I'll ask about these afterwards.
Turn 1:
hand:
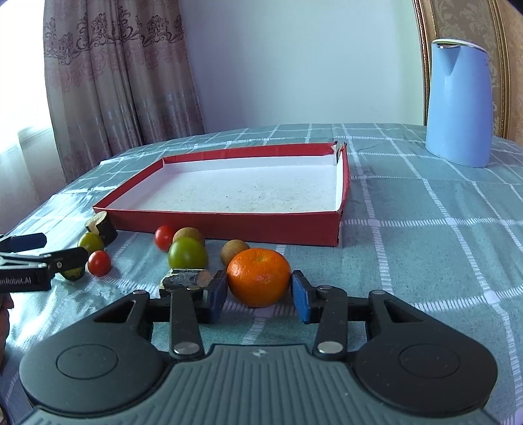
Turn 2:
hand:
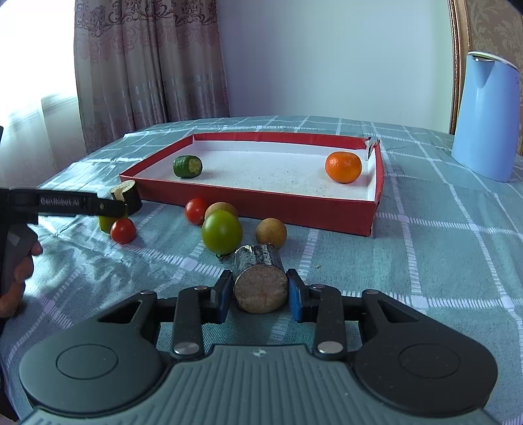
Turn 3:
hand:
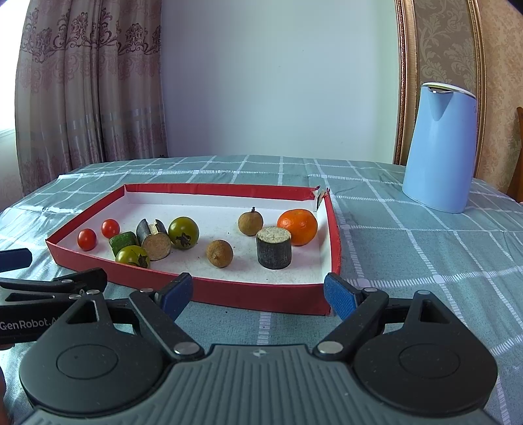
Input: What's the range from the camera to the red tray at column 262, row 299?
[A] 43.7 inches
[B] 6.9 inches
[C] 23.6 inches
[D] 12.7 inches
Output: B
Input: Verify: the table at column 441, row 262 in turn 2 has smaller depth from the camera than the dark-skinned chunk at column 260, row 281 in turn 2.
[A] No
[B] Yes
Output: A
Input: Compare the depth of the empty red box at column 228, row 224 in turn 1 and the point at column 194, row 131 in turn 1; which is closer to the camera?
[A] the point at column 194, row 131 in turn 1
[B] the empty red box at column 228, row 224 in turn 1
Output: B
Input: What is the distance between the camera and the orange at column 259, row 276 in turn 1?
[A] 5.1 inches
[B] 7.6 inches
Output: A
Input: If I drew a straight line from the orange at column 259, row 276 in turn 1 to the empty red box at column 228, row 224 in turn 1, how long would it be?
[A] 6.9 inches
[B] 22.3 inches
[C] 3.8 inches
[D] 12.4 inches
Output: C
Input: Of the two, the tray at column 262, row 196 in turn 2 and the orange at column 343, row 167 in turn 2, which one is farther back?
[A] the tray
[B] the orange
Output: B
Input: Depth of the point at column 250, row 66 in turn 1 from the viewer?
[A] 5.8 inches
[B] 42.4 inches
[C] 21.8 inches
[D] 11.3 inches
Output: B
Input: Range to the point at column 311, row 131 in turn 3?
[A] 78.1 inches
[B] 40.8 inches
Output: B
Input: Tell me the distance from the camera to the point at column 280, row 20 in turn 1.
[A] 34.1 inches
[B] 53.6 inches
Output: A
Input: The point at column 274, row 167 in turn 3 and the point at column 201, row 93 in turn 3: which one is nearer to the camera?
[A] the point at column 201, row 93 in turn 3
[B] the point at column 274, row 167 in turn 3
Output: B
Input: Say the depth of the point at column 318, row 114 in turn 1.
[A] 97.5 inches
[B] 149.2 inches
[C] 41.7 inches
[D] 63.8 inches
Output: C
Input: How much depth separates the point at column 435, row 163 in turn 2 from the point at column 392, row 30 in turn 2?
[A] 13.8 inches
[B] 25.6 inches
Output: A
